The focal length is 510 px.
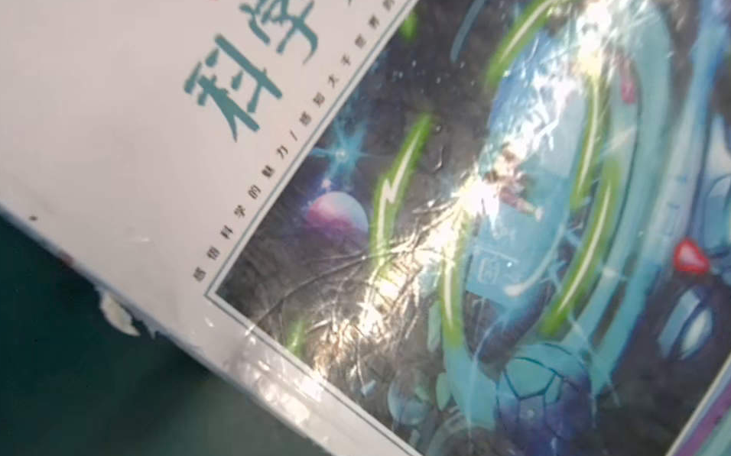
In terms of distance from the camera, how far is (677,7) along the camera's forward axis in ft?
0.580

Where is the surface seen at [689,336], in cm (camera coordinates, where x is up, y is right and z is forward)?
(-3.0, 9.8, 20.5)

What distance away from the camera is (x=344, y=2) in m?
0.128

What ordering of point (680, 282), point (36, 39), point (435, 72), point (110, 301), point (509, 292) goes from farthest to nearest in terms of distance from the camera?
point (680, 282) > point (509, 292) > point (435, 72) > point (110, 301) > point (36, 39)

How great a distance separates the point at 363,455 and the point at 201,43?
0.115m

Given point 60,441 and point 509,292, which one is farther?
point 509,292

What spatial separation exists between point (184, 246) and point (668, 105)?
151 mm

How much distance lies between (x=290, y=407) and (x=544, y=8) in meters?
0.125

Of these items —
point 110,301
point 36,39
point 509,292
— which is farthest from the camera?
point 509,292

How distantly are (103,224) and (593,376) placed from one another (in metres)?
0.155

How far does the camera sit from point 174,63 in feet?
0.371

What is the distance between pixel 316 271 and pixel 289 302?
0.034 feet

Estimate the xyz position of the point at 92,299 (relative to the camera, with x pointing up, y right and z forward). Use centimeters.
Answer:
(-1.7, -6.7, 11.7)

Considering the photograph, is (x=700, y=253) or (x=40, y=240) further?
(x=700, y=253)

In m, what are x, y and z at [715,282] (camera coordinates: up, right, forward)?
(-0.014, 0.107, 0.205)

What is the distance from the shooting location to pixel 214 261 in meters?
0.127

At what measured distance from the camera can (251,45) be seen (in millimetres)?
120

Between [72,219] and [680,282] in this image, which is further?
[680,282]

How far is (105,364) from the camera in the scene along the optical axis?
12.1 centimetres

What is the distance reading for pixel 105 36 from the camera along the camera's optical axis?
0.343 feet

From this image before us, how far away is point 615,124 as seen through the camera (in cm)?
17.5

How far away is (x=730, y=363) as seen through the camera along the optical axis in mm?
215

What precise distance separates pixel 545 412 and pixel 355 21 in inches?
4.94
